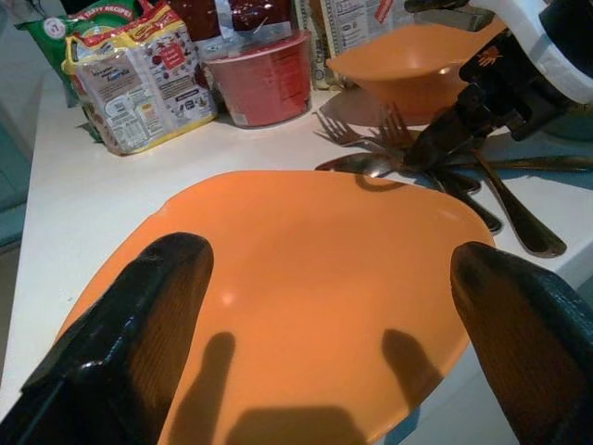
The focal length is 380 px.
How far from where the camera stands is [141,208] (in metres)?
0.342

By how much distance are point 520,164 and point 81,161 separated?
49.6 centimetres

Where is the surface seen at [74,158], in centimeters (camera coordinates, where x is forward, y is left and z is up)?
(50.1, 30.2, 8.4)

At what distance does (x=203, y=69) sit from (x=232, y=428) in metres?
0.453

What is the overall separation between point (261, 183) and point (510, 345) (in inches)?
9.38

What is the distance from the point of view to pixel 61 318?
236 millimetres

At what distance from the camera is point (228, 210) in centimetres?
27.8

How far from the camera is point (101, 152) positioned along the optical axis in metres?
0.504

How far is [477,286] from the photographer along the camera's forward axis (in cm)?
8.8

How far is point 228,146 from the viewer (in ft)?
1.383

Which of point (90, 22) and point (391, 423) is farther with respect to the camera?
point (90, 22)

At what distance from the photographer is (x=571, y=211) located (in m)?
0.214

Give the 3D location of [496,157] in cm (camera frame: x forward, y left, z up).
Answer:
(27.8, -14.5, 4.8)

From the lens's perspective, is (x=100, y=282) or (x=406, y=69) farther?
(x=406, y=69)

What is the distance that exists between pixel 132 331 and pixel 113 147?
0.470 meters

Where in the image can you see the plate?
(307, 268)

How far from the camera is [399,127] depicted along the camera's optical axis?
0.345 meters

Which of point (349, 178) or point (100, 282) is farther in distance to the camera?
point (349, 178)
